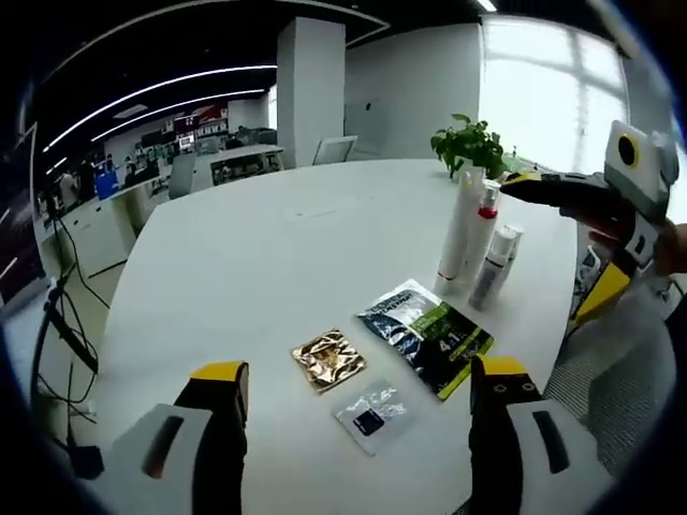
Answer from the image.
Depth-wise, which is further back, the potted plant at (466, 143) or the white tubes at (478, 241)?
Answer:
The potted plant
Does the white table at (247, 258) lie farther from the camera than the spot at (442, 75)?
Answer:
Nope
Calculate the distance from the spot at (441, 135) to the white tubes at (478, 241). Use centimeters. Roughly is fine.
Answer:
102 centimetres
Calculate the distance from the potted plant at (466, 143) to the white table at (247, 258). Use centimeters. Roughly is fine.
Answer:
95 centimetres
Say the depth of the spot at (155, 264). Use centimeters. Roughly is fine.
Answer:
37 centimetres
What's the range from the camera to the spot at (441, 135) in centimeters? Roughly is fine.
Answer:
103 centimetres
